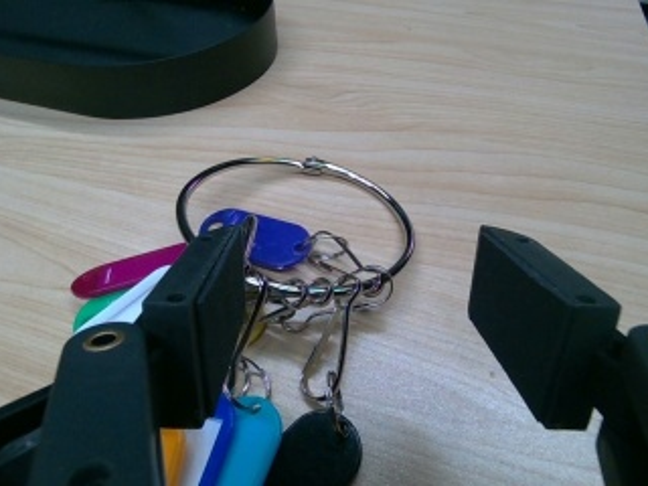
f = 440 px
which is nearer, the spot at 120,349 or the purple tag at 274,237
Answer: the spot at 120,349
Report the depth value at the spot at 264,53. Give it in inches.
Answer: approximately 10.0 in
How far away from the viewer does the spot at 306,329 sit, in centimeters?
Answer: approximately 14.7 cm
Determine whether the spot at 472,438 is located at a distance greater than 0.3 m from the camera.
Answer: nope
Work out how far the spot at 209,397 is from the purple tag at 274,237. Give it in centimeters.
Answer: approximately 9.5 cm
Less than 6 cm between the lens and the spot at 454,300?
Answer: nope
